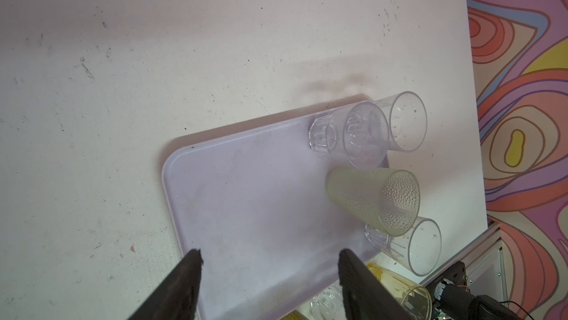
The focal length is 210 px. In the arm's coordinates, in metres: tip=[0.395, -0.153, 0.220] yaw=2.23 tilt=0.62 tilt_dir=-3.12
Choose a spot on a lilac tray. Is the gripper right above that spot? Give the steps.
Lilac tray: pixel (252, 208)
Spot straight below the gripper: (207, 188)
Error right in the image ≈ 0.064 m
Error up in the image ≈ -0.032 m
Image right, in the arm's axes = (cos(yaw), sin(yaw)) = (cos(2.23), sin(2.23)) = (-0.612, 0.790)
Image up, in the arm's axes = (-sin(yaw), cos(yaw)) = (-0.790, -0.612)
Move = error right × image right + error up × image up = 0.064 × (-0.612, 0.790) + (-0.032) × (-0.790, -0.612) = (-0.014, 0.070) m
New position = tip + move = (0.395, -0.153) + (-0.014, 0.070) = (0.381, -0.083) m
Distance to move = √((-0.014)² + 0.070²) = 0.071 m
Lined up (within 0.02 m)? 0.071 ≥ 0.02, so no
